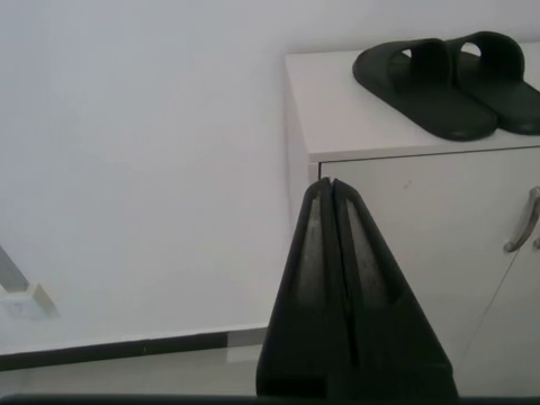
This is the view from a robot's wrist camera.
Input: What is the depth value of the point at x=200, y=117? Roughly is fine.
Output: around 57 cm
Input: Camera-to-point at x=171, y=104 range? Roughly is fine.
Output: around 56 cm
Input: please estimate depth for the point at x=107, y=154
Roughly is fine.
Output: around 60 cm
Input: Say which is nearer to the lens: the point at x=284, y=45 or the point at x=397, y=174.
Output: the point at x=397, y=174
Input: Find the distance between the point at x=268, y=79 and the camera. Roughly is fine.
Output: around 54 cm
